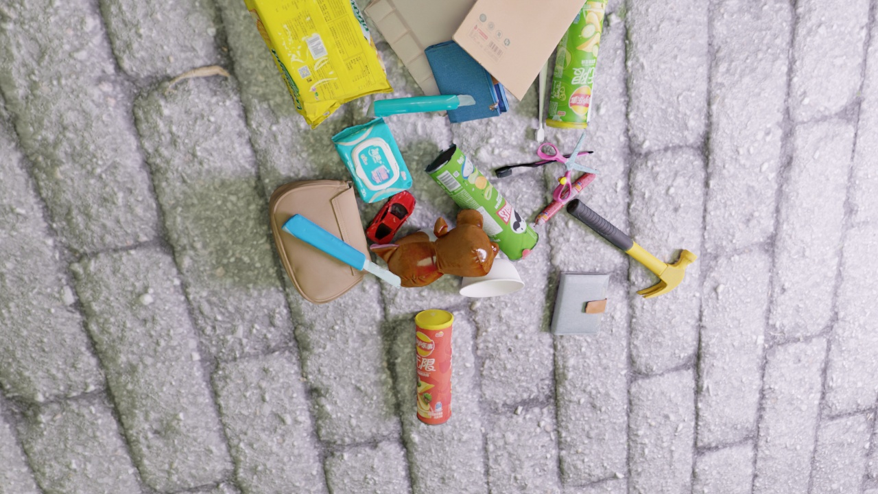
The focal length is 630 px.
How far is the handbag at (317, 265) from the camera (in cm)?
105.0
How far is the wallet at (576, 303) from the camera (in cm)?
123.7
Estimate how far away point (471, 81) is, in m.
0.979
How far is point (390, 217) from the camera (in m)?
1.081
